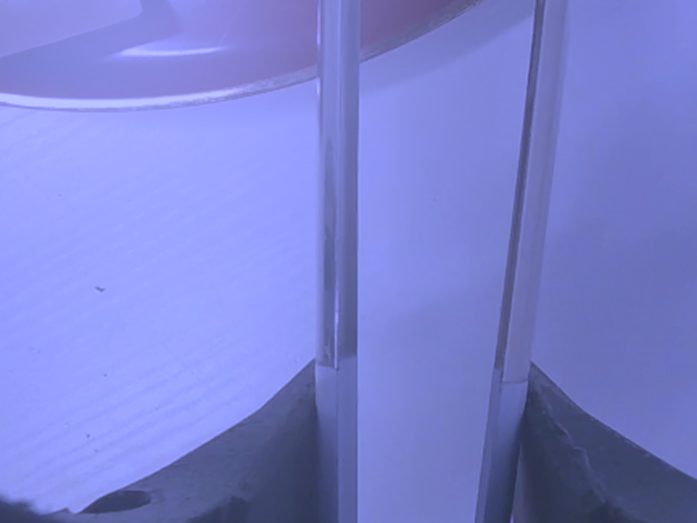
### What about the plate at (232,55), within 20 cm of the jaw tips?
yes

